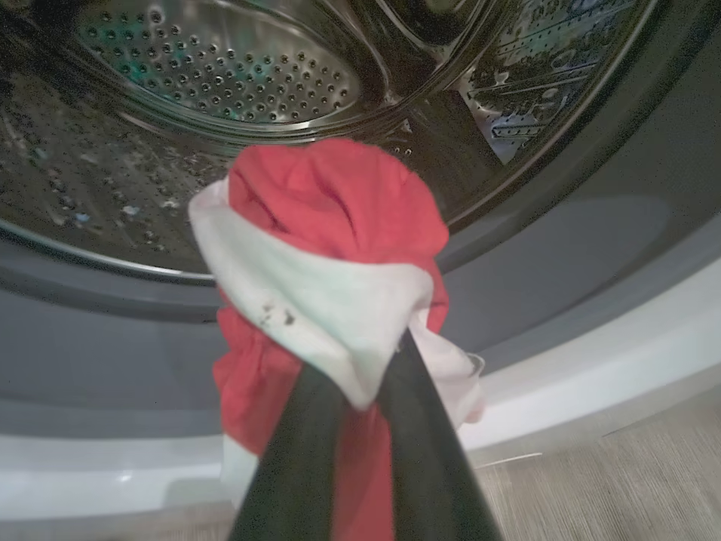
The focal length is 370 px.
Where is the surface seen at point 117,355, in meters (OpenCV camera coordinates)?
(-0.113, 0.039, 0.176)

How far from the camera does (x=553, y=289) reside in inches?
6.32

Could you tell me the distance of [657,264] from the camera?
0.126m

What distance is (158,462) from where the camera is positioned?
21.3 cm

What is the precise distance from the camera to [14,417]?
140mm

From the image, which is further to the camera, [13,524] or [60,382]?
[13,524]

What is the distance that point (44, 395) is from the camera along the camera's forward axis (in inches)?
5.78

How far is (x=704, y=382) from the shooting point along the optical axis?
181 millimetres

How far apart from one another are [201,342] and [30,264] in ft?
0.280

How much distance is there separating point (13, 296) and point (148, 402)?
73 millimetres

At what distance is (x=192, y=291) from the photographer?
22.5 centimetres

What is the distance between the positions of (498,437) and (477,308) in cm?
10.9

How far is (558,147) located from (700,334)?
11.3 centimetres

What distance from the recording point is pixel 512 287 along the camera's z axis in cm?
17.8

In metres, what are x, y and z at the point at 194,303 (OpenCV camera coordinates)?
(-0.096, 0.019, 0.218)

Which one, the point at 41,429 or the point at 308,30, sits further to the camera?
the point at 308,30

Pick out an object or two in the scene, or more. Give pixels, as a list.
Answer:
- red jersey [330, 241]

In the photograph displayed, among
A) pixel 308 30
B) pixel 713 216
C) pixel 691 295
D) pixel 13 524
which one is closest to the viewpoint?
pixel 713 216
